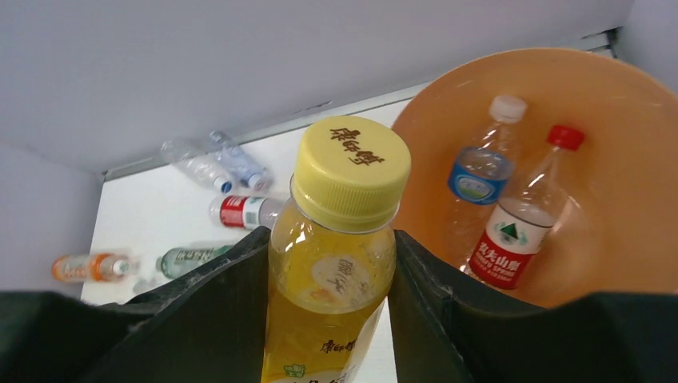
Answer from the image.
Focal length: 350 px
<question>Would lifting the red-capped bottle at (532, 199) straight up in the picture leave it on the right side of the image?</question>
<answer>yes</answer>
<question>Stretching a string straight from the camera to each, which of the red label at (497, 265) or the yellow cap at (352, 171) needs less string?</question>
<answer>the yellow cap</answer>
<question>Printed on a clear overhead transparency and flipped over, which side of the yellow cap at (352, 171) would the blue label at (476, 189) show up on, right or left?</question>
<answer>left</answer>
<question>In a nearest-first ordering of the yellow cap at (352, 171) and the blue label at (476, 189) by distance from the camera, would placing the blue label at (476, 189) second be wrong or correct?</question>
<answer>correct</answer>
<question>If crop_x is updated from the red-capped bottle at (532, 199)'s center x to the yellow cap at (352, 171)'s center x, does the crop move toward the left or right?</question>
<answer>left</answer>
<question>To approach the red label at (497, 265), should a gripper at the image's centre head left or right in the picture?</question>
<answer>right</answer>
